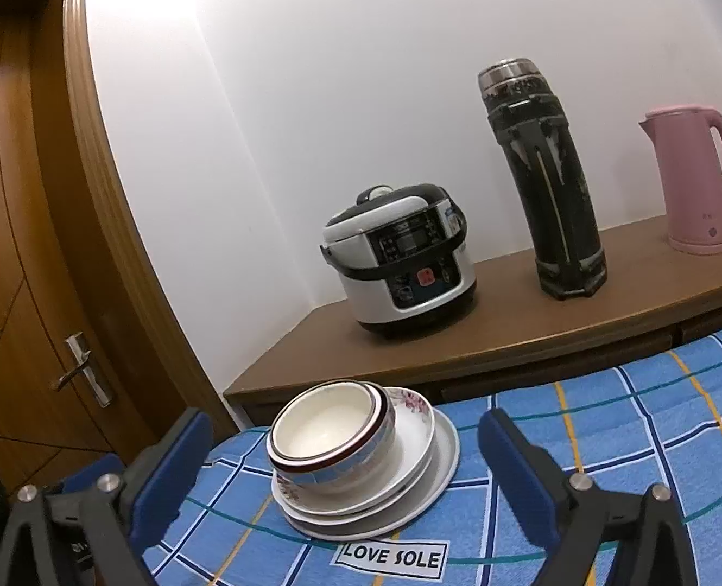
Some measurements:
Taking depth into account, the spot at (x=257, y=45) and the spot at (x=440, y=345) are 87.0 cm apart.
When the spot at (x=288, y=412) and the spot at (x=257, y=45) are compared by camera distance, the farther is the spot at (x=257, y=45).
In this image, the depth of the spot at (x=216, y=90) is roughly 71.0 cm.
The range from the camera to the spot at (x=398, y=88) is 64.3 cm.
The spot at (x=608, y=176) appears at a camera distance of 55.5 cm.
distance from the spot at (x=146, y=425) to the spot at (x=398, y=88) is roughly 91.7 cm
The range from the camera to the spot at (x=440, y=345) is 42.4 cm.
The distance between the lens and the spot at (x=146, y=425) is 55.1 cm.
